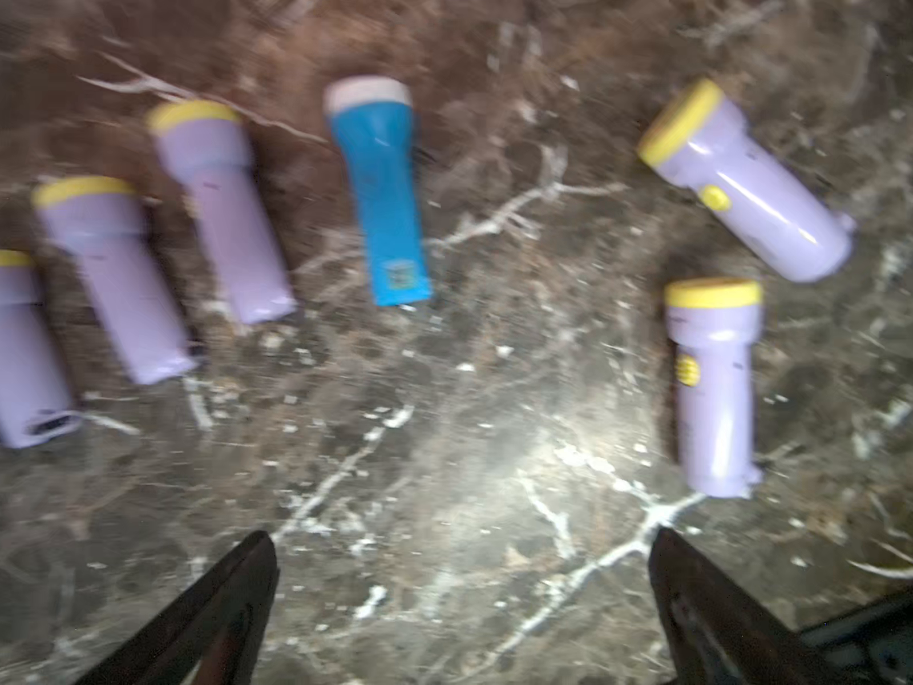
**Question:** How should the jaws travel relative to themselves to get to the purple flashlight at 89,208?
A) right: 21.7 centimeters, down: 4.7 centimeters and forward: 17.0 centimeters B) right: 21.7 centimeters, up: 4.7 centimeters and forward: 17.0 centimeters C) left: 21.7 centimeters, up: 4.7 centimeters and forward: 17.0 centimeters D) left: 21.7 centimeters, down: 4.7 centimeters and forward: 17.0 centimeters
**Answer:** C

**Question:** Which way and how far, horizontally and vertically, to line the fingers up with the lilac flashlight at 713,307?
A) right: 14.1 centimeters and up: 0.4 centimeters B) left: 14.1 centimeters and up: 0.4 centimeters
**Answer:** A

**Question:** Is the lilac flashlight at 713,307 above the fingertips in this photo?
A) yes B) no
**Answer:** A

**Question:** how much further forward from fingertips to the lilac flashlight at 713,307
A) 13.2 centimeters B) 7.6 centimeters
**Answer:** A

